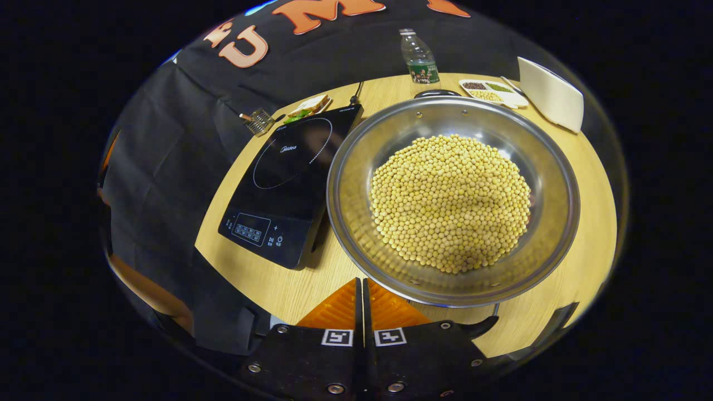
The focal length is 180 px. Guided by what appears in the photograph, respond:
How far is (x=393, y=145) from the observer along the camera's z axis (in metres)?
0.219

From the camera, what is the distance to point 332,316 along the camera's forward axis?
8.7 cm

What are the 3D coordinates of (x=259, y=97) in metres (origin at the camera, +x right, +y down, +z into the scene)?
(-0.472, -0.684, 0.641)

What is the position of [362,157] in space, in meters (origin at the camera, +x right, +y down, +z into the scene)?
(0.011, -0.082, 0.212)

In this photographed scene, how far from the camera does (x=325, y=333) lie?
6.5 cm

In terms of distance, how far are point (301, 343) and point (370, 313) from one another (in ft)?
0.153

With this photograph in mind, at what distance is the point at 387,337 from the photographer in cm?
6.1

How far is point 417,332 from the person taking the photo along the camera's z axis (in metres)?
0.061

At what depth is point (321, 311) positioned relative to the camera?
0.305 feet

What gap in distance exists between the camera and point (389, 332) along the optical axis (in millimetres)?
64

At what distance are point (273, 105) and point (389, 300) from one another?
103.3cm

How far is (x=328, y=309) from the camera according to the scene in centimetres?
9.5

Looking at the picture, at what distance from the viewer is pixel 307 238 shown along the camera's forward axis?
208 millimetres

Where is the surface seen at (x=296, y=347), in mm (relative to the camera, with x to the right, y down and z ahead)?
(-23, 59, 53)

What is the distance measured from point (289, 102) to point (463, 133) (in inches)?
35.30
